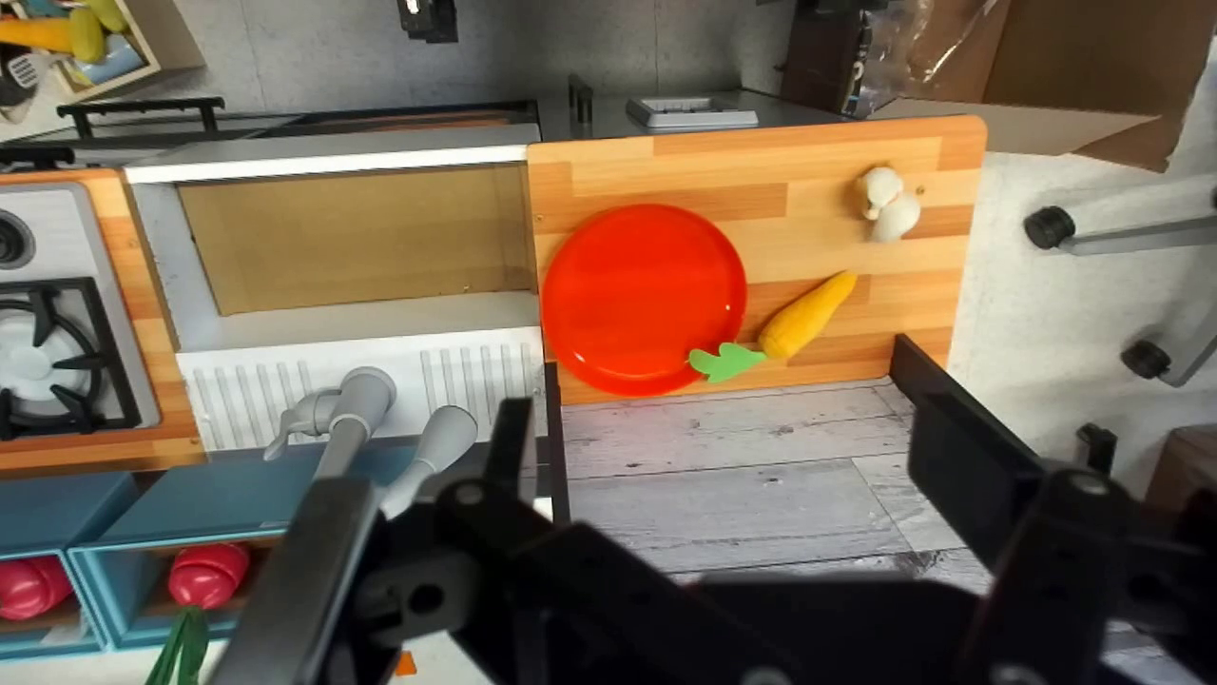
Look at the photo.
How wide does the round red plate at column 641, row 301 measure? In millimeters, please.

188 millimeters.

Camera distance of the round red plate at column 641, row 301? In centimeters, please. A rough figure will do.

64 centimeters.

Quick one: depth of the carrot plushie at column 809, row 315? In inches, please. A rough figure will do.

25 inches.

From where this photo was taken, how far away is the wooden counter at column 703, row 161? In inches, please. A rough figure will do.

23 inches.

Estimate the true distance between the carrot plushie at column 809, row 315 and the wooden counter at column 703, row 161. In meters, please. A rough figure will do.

0.17 meters.

